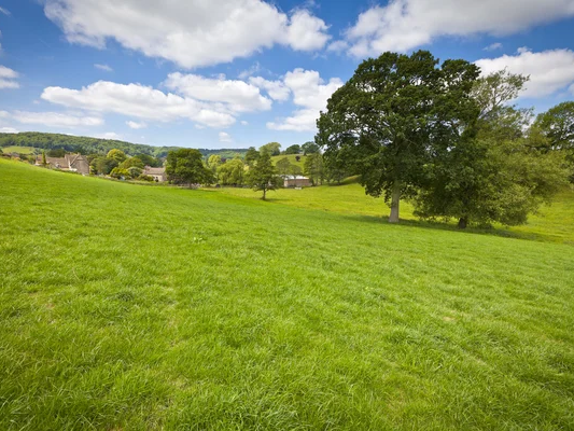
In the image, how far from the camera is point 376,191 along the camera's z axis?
29670 mm

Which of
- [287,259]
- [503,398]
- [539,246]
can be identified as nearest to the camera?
[503,398]

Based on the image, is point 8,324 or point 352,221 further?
point 352,221

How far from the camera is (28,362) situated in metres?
2.66

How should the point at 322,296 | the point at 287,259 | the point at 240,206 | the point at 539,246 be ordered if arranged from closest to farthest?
the point at 322,296 → the point at 287,259 → the point at 539,246 → the point at 240,206

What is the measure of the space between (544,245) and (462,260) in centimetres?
1696

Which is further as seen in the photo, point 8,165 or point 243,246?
point 8,165

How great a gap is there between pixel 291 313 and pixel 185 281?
250cm

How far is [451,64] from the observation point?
892 inches

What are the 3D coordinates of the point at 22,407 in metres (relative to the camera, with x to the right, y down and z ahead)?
(-2.34, 1.70, 2.17)

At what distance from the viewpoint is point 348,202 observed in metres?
61.9

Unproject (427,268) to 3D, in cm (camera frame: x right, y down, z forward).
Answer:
(537, 205, 911)

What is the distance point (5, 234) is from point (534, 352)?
12.6m

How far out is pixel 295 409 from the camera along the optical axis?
2.60 metres

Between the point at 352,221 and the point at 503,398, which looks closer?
the point at 503,398

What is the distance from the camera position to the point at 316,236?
1386cm

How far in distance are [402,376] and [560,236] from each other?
42150 millimetres

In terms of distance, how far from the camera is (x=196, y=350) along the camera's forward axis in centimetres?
325

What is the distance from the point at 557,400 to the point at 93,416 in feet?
18.2

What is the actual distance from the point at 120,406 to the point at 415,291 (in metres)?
6.73

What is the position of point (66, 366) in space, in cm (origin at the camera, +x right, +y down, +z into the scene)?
(-241, 166, 268)

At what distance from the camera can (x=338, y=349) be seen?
3.66 m

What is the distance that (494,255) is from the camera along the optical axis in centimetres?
1301
